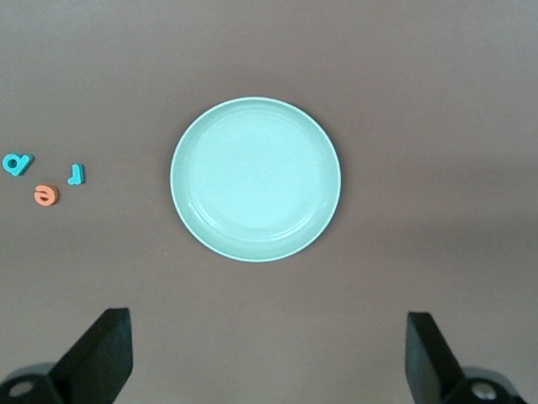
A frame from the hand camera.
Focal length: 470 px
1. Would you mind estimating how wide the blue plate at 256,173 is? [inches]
7.8 in
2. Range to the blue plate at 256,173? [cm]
56.7 cm
